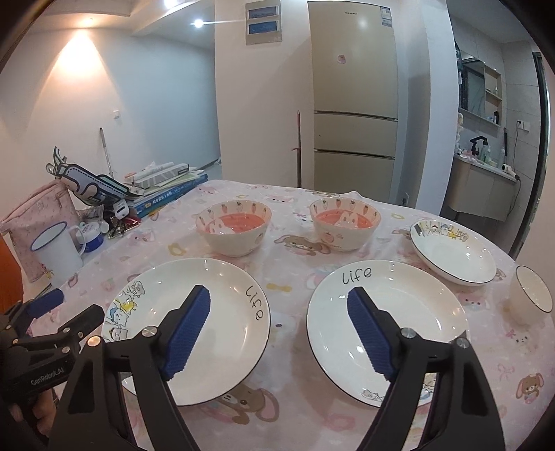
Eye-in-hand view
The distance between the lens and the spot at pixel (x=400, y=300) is 233mm.
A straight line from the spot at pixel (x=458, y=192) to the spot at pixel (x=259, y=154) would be 1710mm long.
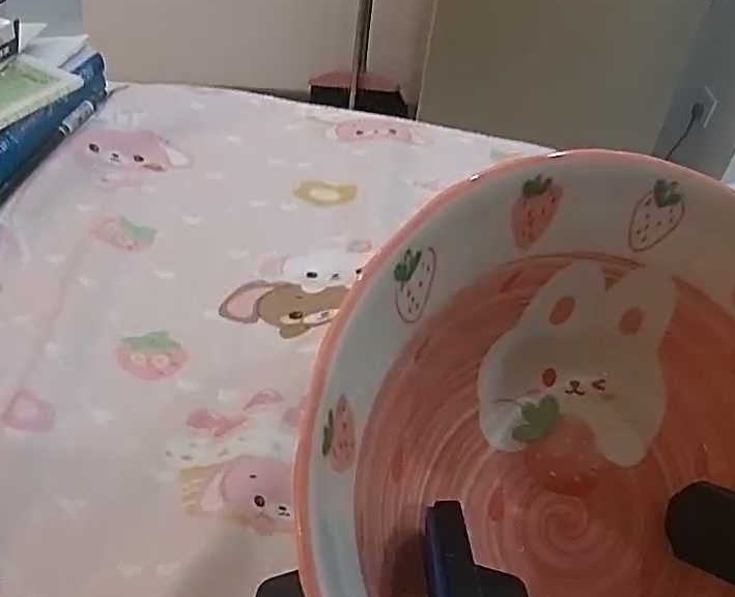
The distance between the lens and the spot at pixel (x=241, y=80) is 1693mm.
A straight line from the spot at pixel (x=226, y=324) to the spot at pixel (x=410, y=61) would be 1287mm long.
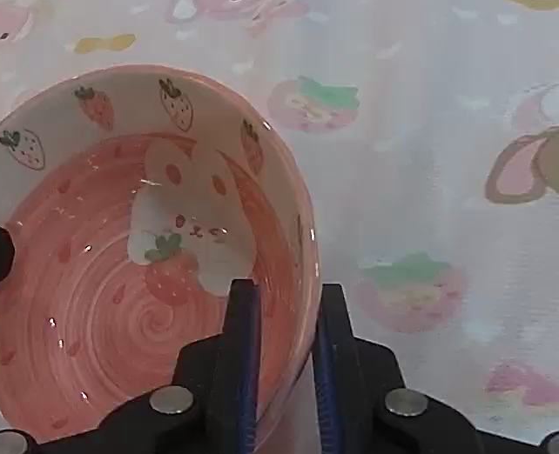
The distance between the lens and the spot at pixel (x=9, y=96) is 242mm.
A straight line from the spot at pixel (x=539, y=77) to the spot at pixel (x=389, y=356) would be 133mm long.
